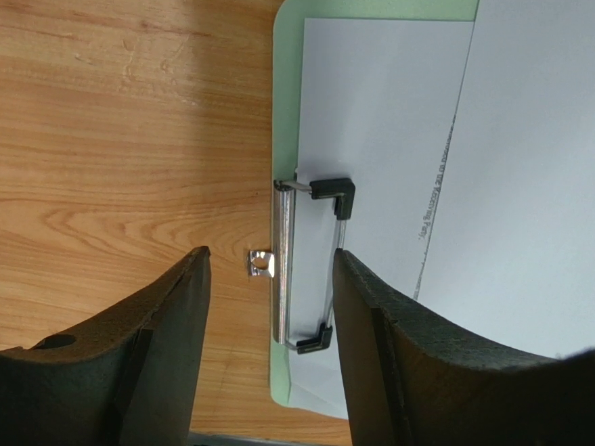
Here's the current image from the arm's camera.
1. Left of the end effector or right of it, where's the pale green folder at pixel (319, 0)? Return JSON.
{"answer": "right"}
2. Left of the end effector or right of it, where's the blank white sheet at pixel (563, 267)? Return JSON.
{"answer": "right"}
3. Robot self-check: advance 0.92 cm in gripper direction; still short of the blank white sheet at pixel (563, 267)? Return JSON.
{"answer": true}
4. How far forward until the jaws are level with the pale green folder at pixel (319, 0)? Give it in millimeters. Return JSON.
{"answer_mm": 43}
